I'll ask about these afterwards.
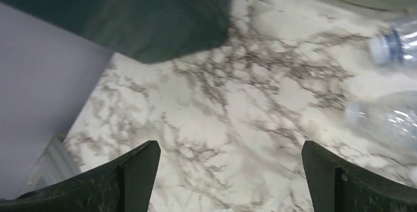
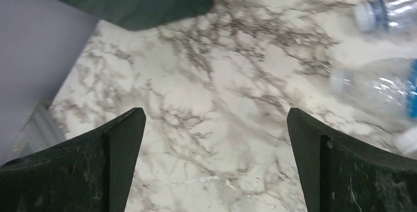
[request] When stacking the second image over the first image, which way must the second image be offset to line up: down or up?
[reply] down
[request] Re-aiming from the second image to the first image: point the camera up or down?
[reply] up
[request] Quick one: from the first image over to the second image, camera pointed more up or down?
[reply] down
